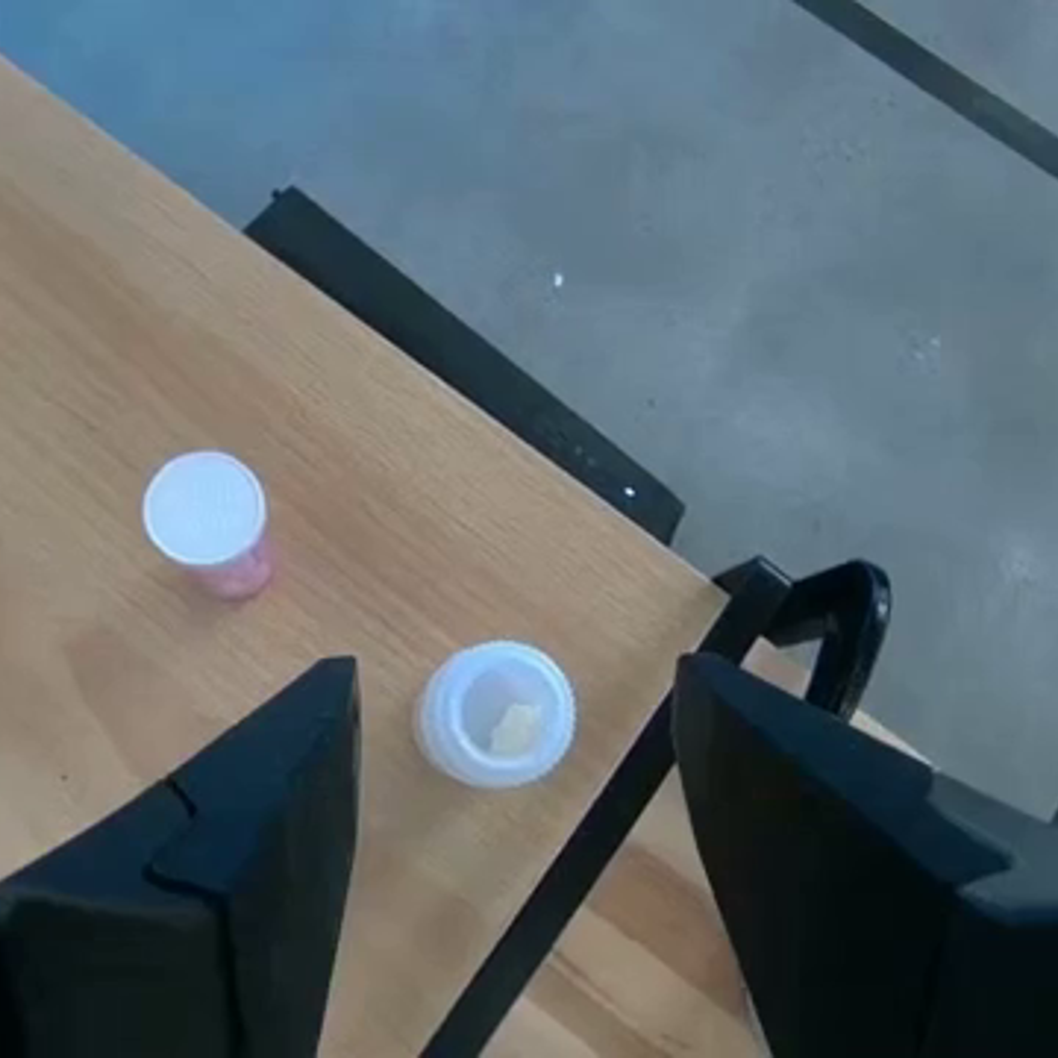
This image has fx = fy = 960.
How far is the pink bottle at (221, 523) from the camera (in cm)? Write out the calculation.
True size ≈ 2.6 cm
Endpoints: (145, 530), (266, 520)
Size in pixels = sqrt((266 - 145)^2 + (530 - 520)^2) = 121 px
Depth = focal length * true size / size in pixels = 960 * 2.6 / 121 = 20.6 cm
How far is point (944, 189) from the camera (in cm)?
149.1
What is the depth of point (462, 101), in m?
1.450
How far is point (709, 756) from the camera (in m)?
0.094
